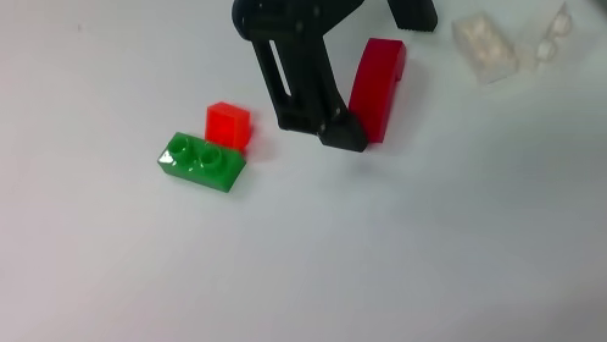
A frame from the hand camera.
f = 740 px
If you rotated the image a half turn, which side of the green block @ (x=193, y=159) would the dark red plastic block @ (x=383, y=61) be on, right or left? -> left
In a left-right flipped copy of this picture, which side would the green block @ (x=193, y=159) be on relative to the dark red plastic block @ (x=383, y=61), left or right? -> right
